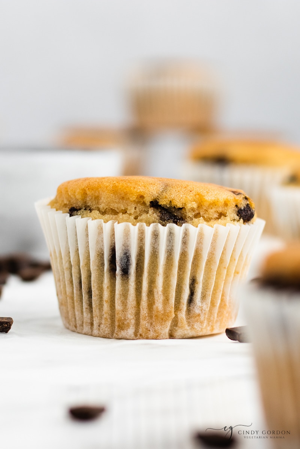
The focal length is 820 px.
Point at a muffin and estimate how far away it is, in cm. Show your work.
Pixel: (148, 255)
Edge pixels: (49, 250), (248, 257)
Span in pixels = √((248 - 49)² + (257 - 250)²) = 199 px
Actual span ≈ 6.2 cm
Depth = focal length × actual span / span in pixels = 820 × 6.2 / 199 = 25.5 cm
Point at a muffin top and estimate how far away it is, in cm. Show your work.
Pixel: (153, 201)
Edge pixels: (56, 195), (254, 206)
Span in pixels = √((254 - 56)² + (206 - 195)²) = 198 px
Actual span ≈ 6.1 cm
Depth = focal length × actual span / span in pixels = 820 × 6.1 / 198 = 25.3 cm
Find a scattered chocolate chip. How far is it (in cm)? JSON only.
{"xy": [214, 440], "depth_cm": 18.5}
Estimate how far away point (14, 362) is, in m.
0.225
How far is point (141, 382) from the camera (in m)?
0.211
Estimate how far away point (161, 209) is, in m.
0.249
